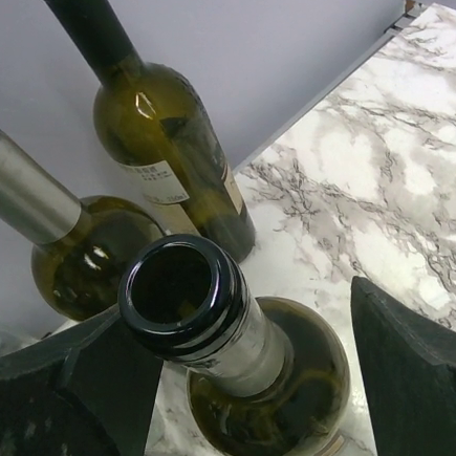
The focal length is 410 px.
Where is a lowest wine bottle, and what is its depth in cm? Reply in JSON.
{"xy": [264, 360], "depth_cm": 12.3}
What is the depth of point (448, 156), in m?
0.439
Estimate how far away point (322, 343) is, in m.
0.168
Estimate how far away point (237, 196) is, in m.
0.360
